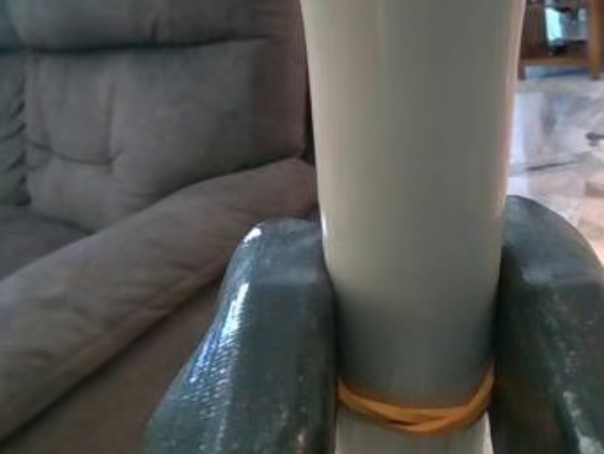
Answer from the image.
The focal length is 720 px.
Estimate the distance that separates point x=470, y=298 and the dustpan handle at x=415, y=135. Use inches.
About 0.8 in.
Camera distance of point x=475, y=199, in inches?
Somewhere near 2.8 in.
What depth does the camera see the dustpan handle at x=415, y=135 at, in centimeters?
Somewhere near 6.7 cm.
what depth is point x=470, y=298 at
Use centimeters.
Its depth is about 7.7 cm.
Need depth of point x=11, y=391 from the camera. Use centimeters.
Roughly 75.4 cm from the viewpoint.
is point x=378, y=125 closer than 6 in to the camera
yes
